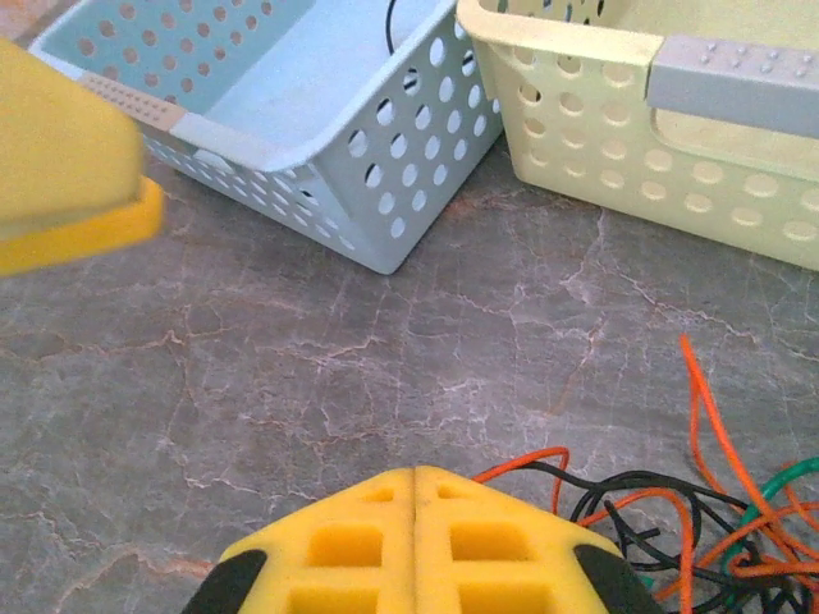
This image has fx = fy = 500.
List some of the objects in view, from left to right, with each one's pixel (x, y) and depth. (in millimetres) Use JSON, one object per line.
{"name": "blue plastic basket", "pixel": [302, 114], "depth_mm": 287}
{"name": "orange wire", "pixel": [686, 563], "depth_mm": 127}
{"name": "cream plastic basket", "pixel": [695, 173], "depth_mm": 155}
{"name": "orange wire", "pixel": [723, 545], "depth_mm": 137}
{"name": "orange wire", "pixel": [771, 568], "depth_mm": 129}
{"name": "black wire", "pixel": [773, 592], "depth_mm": 130}
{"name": "green wire", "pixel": [781, 480], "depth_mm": 142}

